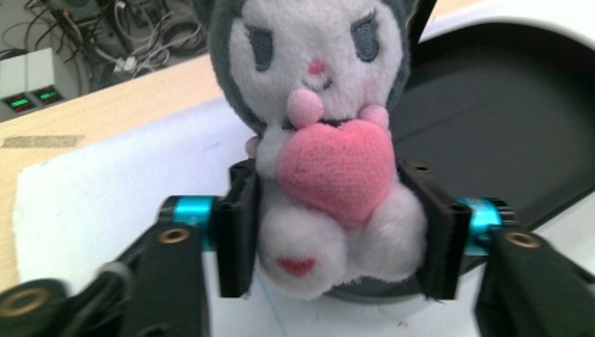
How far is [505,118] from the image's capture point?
241 mm

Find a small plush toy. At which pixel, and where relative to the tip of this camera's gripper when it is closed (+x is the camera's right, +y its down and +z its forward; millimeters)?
(326, 148), offset (-4, -11, -54)

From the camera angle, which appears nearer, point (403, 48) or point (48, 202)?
point (403, 48)

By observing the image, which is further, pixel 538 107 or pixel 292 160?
pixel 538 107

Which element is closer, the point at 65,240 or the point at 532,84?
the point at 65,240

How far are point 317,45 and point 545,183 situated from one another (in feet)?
0.742

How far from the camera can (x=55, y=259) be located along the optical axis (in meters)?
0.190

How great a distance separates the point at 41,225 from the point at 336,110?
0.760 feet

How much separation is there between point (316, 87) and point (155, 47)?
4.766 ft

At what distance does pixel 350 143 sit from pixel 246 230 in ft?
0.105

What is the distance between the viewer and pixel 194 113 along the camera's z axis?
0.823ft

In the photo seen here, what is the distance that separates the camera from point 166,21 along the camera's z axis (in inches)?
53.80

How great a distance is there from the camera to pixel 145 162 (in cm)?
22.7

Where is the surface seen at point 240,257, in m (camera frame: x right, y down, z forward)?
(-0.014, 0.021, 0.073)

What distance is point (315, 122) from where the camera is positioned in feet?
0.214

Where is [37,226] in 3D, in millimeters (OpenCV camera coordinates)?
(-174, 39, 202)

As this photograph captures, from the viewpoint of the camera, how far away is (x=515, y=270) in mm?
58

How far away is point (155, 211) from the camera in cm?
20.6
